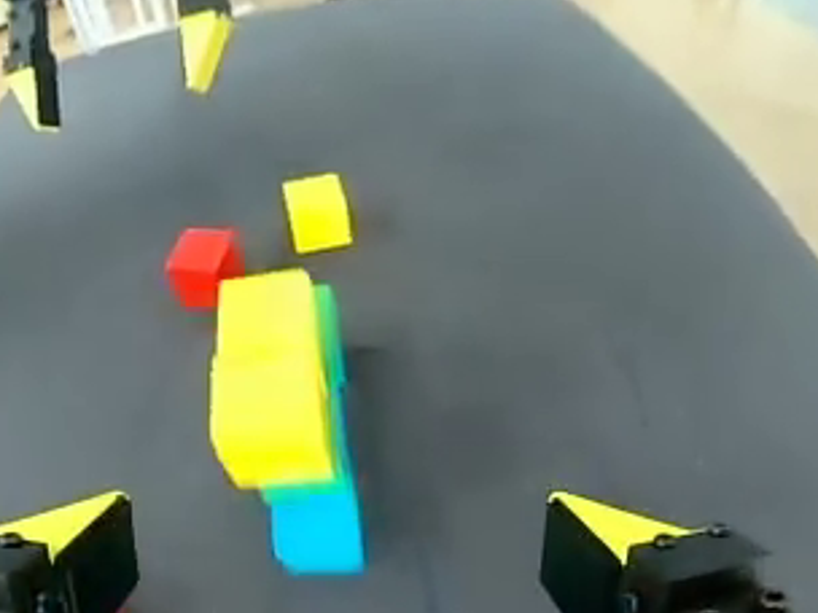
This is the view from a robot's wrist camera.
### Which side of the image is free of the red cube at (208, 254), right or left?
Right

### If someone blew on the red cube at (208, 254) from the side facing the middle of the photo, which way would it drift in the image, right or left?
Left

